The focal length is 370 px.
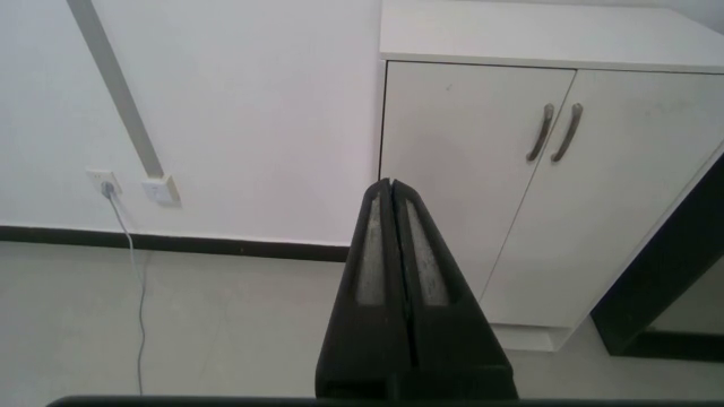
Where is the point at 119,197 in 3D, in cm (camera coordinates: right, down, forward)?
(-61.2, -2.9, 94.1)

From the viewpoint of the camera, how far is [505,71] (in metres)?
0.425

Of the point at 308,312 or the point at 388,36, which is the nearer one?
the point at 388,36

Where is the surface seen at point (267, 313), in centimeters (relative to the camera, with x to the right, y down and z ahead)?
(-23.6, 26.3, 94.0)

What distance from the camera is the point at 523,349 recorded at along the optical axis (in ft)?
2.938

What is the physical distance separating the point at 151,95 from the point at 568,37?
0.732m

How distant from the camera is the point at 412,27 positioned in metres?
0.472

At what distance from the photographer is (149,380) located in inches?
32.26

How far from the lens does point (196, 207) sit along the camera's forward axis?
0.950 meters

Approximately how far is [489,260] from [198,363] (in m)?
0.676

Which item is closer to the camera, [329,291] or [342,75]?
[342,75]

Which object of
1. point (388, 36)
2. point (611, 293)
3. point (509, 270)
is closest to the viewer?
point (388, 36)

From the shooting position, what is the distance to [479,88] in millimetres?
439

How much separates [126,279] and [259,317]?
38.8cm

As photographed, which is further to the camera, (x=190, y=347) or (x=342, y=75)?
(x=190, y=347)

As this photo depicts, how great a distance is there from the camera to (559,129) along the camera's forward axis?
1.555 feet

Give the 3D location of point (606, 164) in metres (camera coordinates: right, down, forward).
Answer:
(0.333, -0.060, 0.508)

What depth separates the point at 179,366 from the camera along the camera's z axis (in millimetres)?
843

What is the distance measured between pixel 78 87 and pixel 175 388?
648mm

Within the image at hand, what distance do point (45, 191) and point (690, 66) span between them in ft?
4.206

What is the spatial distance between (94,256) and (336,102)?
33.04 inches

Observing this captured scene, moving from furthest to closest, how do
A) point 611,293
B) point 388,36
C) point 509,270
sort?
point 611,293, point 509,270, point 388,36

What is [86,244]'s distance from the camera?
1.064m
